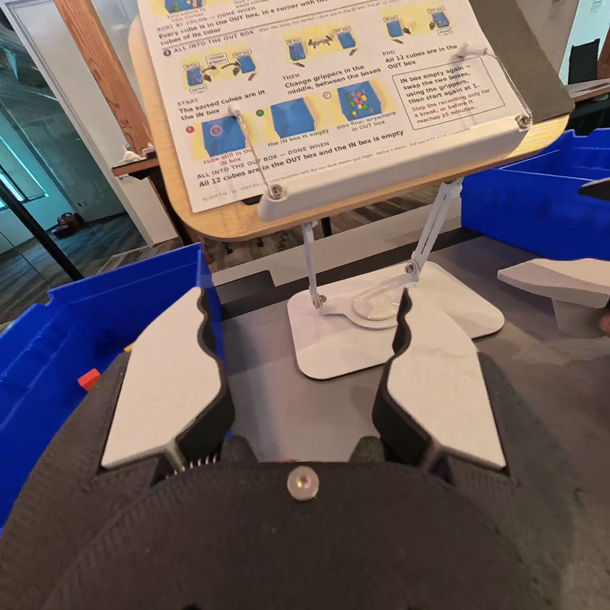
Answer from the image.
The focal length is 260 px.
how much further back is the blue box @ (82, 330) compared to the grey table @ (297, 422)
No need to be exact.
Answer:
That's about 0.13 m.
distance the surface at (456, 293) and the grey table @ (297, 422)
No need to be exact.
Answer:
approx 0.24 m
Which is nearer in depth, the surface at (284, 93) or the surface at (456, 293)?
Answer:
The surface at (284, 93), it seems.
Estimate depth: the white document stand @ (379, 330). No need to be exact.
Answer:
Depth: 0.29 m.
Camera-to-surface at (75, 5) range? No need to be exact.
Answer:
1.61 m or so.
